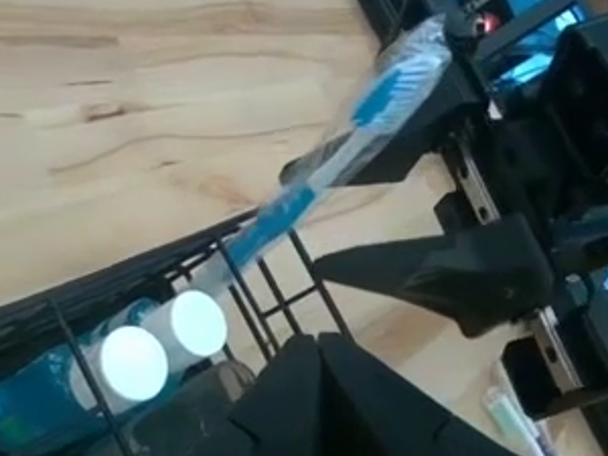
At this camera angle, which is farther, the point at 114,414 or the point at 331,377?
the point at 114,414

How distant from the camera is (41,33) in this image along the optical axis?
35.0 cm

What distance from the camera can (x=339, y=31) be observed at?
1.957 feet

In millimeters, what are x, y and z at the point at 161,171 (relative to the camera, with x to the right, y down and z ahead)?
(-82, -32, 370)

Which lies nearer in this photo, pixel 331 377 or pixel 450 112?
pixel 331 377

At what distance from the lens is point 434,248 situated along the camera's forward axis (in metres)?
0.239

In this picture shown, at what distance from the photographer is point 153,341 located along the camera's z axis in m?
0.196

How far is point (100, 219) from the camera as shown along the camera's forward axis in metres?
0.326

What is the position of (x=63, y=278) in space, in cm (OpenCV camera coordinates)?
(-11.2, 2.4, 29.9)

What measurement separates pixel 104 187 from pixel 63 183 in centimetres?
2.3

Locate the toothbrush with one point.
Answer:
[390, 82]

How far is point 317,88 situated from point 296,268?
17.7 centimetres

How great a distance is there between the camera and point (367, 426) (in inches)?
2.88

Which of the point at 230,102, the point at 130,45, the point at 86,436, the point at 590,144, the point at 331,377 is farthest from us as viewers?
the point at 230,102

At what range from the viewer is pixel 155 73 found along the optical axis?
0.400m

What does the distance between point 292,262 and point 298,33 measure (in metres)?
0.220

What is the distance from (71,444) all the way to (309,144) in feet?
1.012

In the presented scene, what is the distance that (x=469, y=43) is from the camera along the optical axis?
0.899ft
